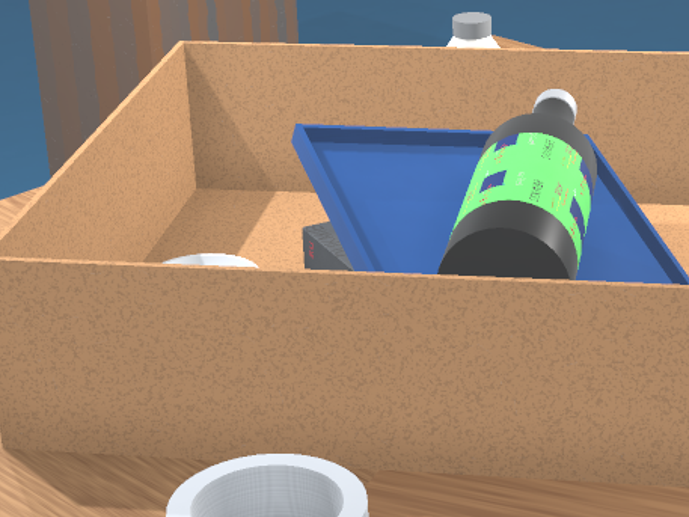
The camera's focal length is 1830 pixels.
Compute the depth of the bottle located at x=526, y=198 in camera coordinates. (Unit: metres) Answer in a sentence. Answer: The bottle located at x=526, y=198 is at a depth of 1.037 metres.
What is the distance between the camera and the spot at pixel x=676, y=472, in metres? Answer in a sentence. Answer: The distance from the camera to the spot at pixel x=676, y=472 is 0.989 metres.
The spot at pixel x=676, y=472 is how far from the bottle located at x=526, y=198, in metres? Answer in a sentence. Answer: The spot at pixel x=676, y=472 lies at a distance from the bottle located at x=526, y=198 of about 0.176 metres.
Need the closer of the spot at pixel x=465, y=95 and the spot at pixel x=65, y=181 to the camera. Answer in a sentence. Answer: Looking at the spot at pixel x=465, y=95 and the spot at pixel x=65, y=181, the camera sits closer to the spot at pixel x=65, y=181.
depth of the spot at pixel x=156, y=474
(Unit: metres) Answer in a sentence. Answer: The distance from the camera to the spot at pixel x=156, y=474 is 1.035 metres.
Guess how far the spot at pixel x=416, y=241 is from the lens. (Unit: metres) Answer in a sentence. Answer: In camera coordinates, the spot at pixel x=416, y=241 has a depth of 1.147 metres.
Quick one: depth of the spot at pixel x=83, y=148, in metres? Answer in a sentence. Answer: The camera depth at the spot at pixel x=83, y=148 is 1.175 metres.
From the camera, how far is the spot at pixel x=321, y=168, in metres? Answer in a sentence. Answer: The camera sees the spot at pixel x=321, y=168 at a depth of 1.170 metres.
